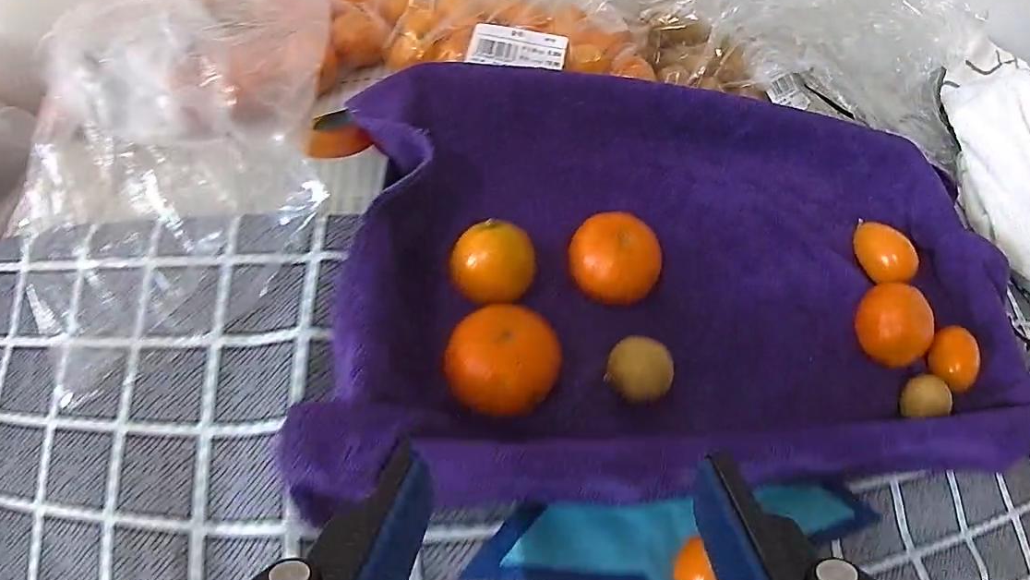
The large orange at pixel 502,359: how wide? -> 4.0 centimeters
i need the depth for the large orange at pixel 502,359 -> 19.3 centimeters
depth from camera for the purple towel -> 30.4 centimeters
